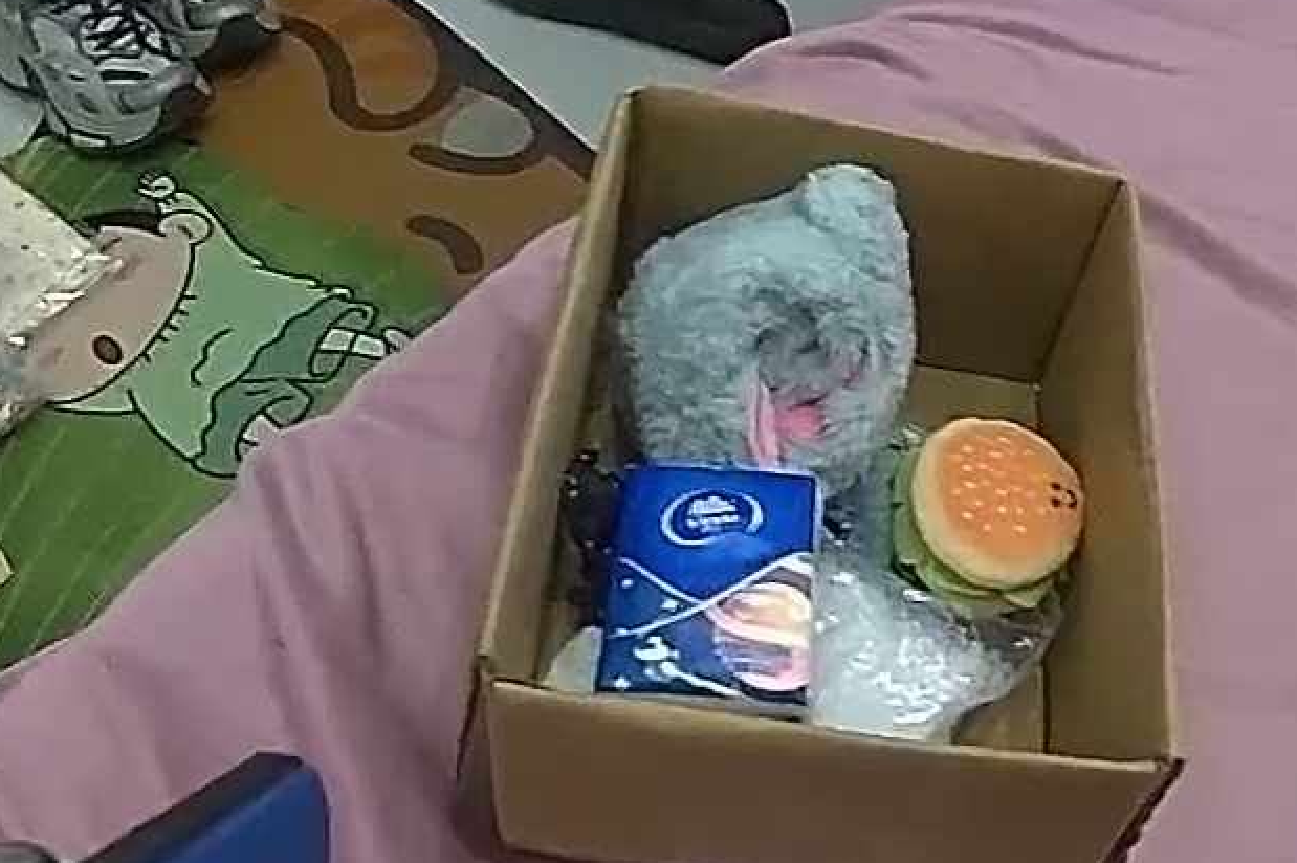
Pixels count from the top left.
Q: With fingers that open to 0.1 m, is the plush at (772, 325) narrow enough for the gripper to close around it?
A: yes
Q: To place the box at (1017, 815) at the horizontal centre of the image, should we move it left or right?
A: left
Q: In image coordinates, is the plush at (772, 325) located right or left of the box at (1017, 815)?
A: left
